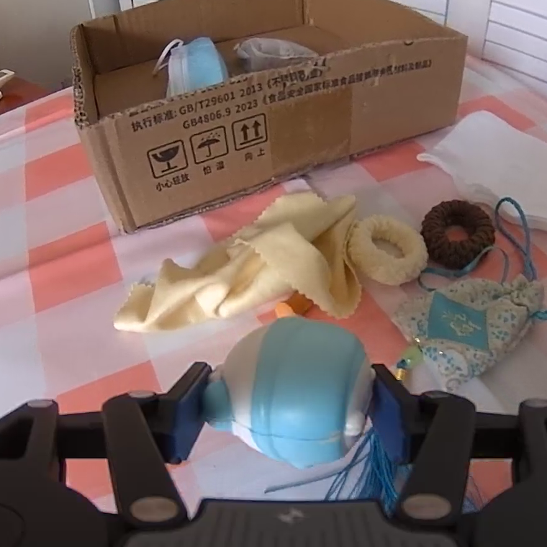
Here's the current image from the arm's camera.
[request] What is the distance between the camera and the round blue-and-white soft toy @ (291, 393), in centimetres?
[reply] 12.1 centimetres
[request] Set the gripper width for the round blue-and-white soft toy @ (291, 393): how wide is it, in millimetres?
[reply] 44 millimetres
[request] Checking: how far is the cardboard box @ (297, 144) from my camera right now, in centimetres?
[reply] 27.4 centimetres
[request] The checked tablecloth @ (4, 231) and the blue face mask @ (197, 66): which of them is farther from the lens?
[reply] the blue face mask
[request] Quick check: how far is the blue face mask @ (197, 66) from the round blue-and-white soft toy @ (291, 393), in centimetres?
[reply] 29.4 centimetres
